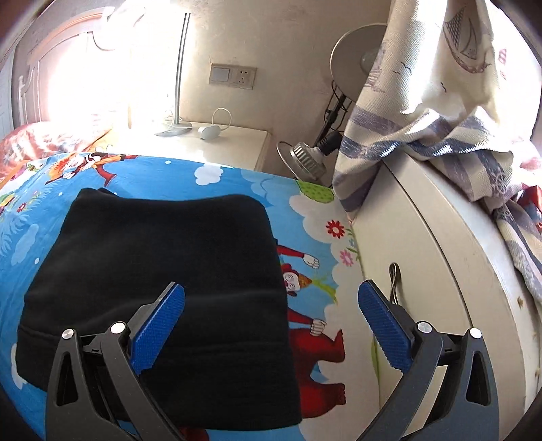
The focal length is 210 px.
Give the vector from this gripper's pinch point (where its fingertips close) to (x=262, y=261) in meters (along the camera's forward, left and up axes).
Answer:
(0.057, 0.010, 0.003)

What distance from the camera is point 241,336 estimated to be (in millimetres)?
134

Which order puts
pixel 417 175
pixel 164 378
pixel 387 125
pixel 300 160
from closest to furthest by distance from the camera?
1. pixel 164 378
2. pixel 417 175
3. pixel 387 125
4. pixel 300 160

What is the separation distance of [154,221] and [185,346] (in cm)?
13.9

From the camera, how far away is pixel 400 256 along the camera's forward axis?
0.22 m

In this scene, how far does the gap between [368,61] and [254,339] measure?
64.7 centimetres

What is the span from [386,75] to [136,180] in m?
0.47

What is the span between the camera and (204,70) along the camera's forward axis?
59.4 cm

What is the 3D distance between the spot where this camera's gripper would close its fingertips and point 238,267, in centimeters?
5.9

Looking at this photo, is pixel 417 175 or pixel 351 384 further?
pixel 417 175

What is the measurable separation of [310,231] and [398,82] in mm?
274

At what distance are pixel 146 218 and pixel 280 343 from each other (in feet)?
0.61

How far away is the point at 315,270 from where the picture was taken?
0.924 feet

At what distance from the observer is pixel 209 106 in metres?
0.69

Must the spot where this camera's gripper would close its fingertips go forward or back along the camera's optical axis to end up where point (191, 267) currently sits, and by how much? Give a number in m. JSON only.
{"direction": "forward", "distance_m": 0.045}

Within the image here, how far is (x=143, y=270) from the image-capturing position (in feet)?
0.53

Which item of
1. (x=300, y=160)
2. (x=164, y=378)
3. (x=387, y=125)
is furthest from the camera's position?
(x=300, y=160)

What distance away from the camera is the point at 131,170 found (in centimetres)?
36.6

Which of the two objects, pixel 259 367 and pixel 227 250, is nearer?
pixel 259 367

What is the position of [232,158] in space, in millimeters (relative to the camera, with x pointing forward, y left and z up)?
(532, 107, 177)

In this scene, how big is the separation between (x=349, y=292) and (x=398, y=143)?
210 mm

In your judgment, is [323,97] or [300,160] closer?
[300,160]

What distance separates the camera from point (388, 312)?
3.00 inches

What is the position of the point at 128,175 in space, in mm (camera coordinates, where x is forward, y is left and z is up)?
(353, 302, 103)

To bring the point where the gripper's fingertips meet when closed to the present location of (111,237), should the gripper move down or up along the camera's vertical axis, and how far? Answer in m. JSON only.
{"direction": "up", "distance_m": 0.022}

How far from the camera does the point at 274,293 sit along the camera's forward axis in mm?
167

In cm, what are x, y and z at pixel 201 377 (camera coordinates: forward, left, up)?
(11.0, 4.9, -10.5)
